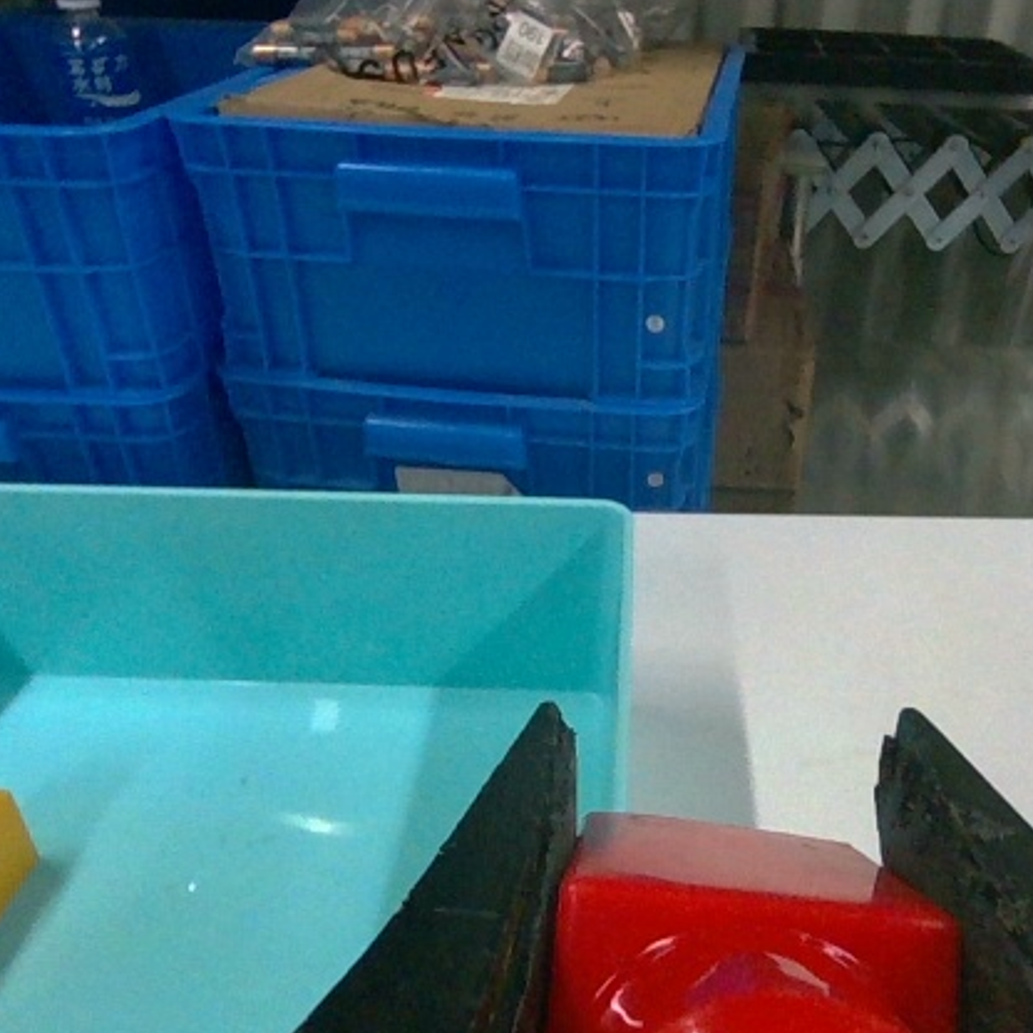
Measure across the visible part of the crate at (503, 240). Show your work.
Physical size ≈ 30.9 cm
Edge pixels: (217, 261), (725, 225)
Size in the image = √((725 − 217)² + (261 − 225)²) = 509 px
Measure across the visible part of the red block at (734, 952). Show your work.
Physical size ≈ 3.2 cm
Edge pixels: (554, 952), (957, 952)
Size in the image = 957 − 554 = 403 px
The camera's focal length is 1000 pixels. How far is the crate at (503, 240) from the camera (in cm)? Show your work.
Distance from the camera = focal length × physical size / size in the image = 1000 × 30.9 / 509 = 60.7 cm
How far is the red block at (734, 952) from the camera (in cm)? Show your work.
Distance from the camera = focal length × physical size / size in the image = 1000 × 3.2 / 403 = 7.9 cm
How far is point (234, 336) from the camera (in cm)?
63.0
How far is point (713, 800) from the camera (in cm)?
41.2
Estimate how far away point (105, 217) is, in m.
0.559
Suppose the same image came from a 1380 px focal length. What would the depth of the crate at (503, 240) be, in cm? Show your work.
Distance from the camera = focal length × physical size / size in the image = 1380 × 30.9 / 509 = 83.8 cm
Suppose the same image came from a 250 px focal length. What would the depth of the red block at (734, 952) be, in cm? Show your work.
Distance from the camera = focal length × physical size / size in the image = 250 × 3.2 / 403 = 2.0 cm
